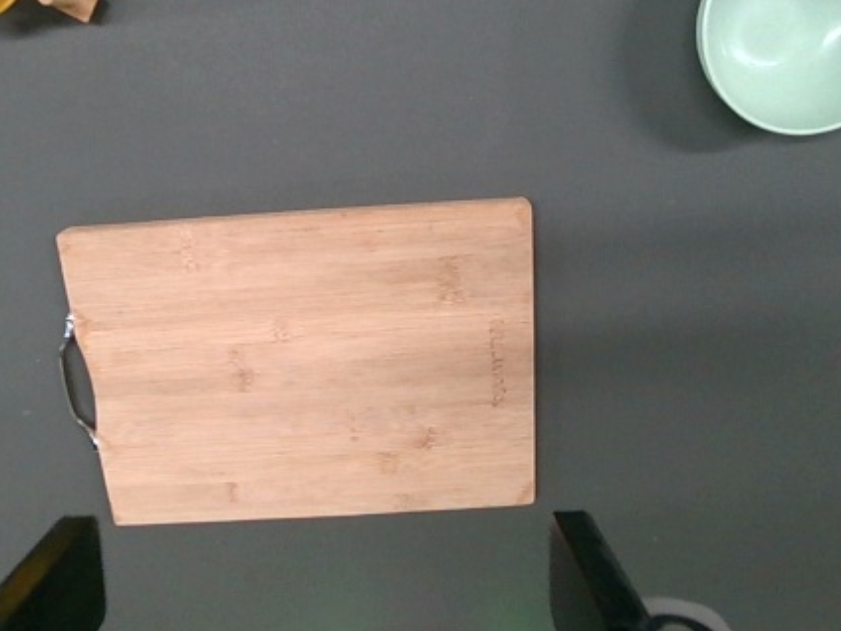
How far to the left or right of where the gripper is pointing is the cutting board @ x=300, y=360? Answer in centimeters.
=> 4.6 cm left.
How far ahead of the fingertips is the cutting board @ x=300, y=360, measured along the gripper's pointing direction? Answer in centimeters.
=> Approximately 39.2 cm.
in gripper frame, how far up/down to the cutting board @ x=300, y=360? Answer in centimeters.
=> 3.6 cm down.
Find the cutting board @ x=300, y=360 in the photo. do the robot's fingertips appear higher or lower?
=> Lower.
